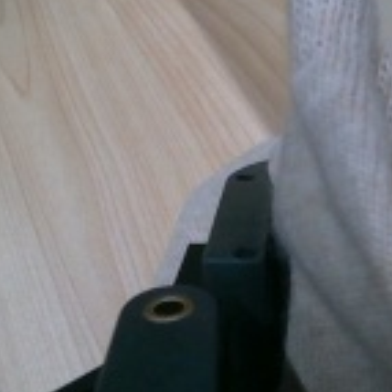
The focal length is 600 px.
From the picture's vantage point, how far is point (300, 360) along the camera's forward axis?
7.8 cm

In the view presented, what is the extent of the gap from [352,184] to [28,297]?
0.17 metres

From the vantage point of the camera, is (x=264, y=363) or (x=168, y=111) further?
(x=168, y=111)

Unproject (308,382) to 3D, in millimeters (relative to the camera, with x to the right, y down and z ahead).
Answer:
(15, 24, 77)

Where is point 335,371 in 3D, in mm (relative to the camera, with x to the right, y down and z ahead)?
(18, 22, 74)

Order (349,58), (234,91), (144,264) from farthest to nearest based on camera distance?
(234,91)
(144,264)
(349,58)

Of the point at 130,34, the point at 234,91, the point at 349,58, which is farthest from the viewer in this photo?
the point at 130,34

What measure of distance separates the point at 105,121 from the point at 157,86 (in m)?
0.03

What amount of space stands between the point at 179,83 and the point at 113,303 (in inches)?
3.67

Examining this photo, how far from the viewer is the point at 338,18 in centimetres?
7.1

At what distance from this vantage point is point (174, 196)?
0.22 metres

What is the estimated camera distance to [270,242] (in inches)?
3.19

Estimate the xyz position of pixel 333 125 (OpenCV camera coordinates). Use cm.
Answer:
(1.6, -0.8, 6.9)

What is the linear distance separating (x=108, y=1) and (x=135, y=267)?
0.14 metres

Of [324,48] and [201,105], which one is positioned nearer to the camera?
[324,48]

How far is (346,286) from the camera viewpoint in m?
0.07

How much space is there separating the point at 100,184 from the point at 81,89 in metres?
0.05

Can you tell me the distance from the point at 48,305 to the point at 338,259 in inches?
6.27

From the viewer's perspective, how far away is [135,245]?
8.49 inches

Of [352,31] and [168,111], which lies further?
[168,111]

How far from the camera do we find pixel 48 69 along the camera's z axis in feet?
0.88

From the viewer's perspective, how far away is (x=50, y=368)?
0.20m

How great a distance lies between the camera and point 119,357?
6.6 cm
